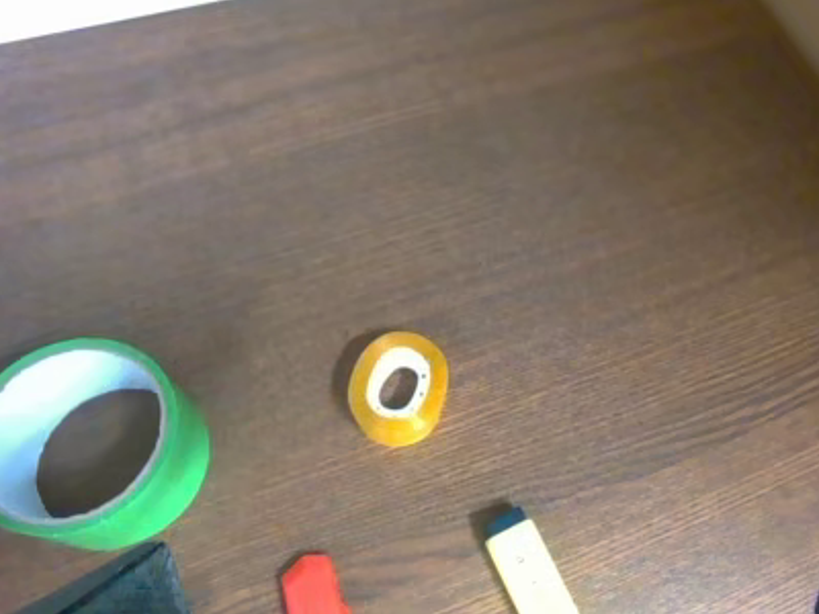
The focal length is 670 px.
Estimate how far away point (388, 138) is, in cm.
43.9
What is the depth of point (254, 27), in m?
0.467
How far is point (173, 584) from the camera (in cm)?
9.2
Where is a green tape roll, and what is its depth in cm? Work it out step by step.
Location: (76, 369)
Endpoints: (2, 371), (160, 529)
Span in the image = sqrt((160 - 2)^2 + (529 - 371)^2) = 223 px
True span ≈ 9.9 cm
Distance = focal length * true span / span in the image = 670 * 9.9 / 223 = 29.7 cm
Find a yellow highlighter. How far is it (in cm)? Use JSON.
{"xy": [519, 551], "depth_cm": 32.4}
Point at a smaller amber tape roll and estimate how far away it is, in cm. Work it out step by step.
Location: (396, 426)
Endpoints: (398, 332), (398, 445)
Span in the image = 445 - 332 = 113 px
True span ≈ 6.0 cm
Distance = focal length * true span / span in the image = 670 * 6.0 / 113 = 35.6 cm
